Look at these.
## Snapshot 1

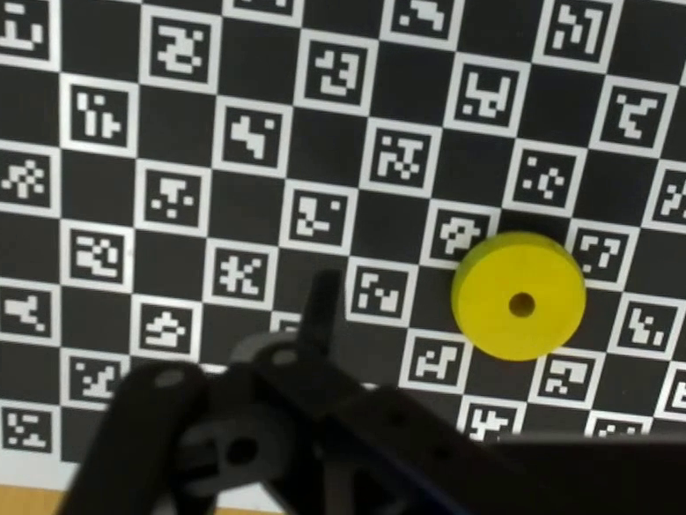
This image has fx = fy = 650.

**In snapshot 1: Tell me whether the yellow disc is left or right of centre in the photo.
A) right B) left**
A

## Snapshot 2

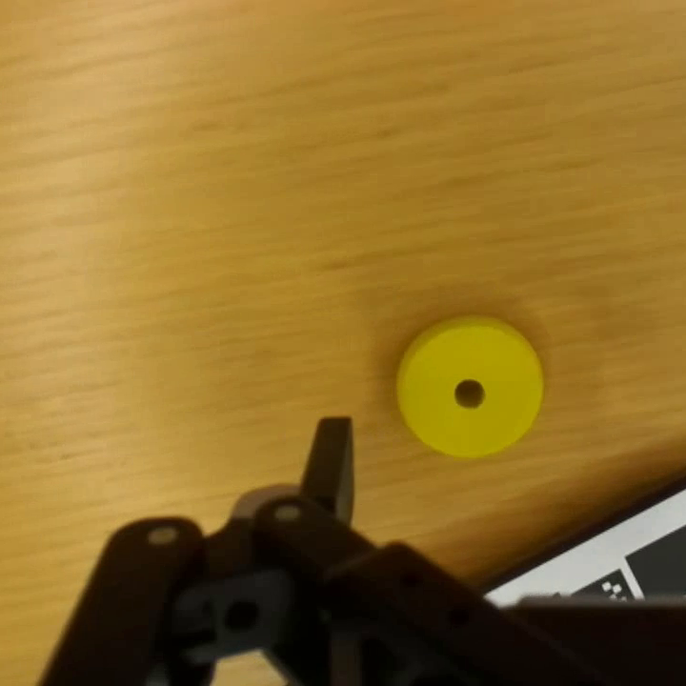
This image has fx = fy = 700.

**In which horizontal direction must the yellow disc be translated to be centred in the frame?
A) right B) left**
B

